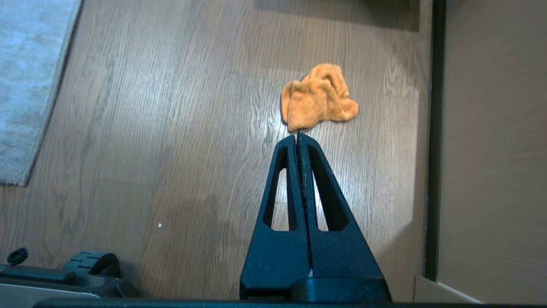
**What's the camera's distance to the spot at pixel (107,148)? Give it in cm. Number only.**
63.8

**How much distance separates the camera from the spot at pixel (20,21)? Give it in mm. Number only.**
675

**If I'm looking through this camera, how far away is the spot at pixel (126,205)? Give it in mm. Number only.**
617

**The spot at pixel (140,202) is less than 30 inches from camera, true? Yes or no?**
Yes.

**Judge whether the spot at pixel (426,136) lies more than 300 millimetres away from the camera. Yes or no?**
Yes.

